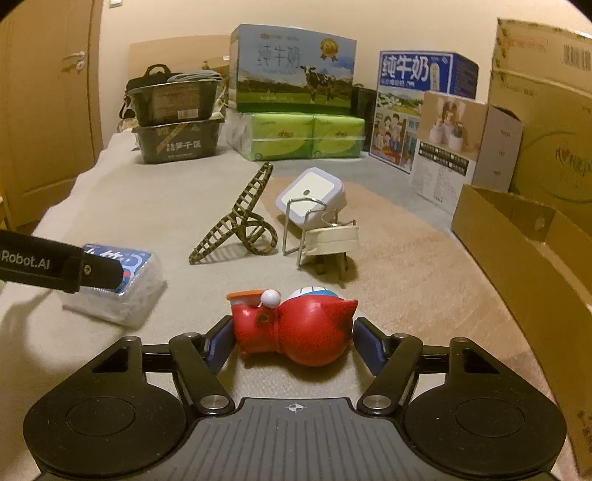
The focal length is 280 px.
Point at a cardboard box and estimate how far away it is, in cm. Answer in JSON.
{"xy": [469, 141], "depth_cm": 30.4}
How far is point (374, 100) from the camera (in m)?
0.581
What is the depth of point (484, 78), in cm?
73.4
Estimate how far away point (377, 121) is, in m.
0.578
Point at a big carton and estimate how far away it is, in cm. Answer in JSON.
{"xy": [282, 69], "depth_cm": 47.7}
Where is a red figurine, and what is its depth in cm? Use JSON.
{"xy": [309, 328], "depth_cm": 11.7}
